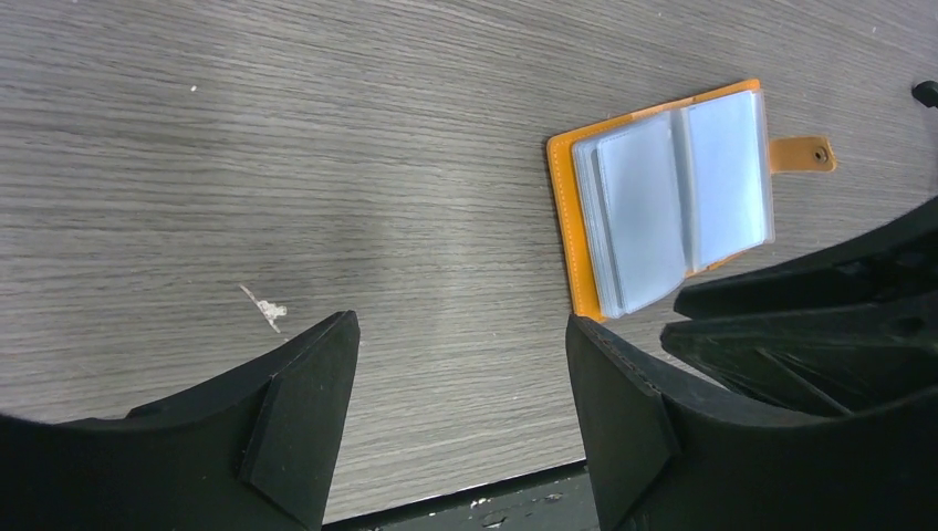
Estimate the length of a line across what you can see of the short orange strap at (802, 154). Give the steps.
Physical size ~ 2.1 cm
Opposite edges: (802, 136), (803, 171)
Size in the image = sqrt((803 - 802)**2 + (171 - 136)**2) = 35 px
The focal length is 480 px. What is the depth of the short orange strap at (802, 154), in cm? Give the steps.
Depth = focal length * physical size / size in the image = 480 * 2.1 / 35 = 28.8 cm
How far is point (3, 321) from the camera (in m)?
0.148
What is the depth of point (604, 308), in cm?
25.2
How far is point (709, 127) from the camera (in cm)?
26.3
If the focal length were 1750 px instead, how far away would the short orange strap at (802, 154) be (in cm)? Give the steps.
Depth = focal length * physical size / size in the image = 1750 * 2.1 / 35 = 105.0 cm
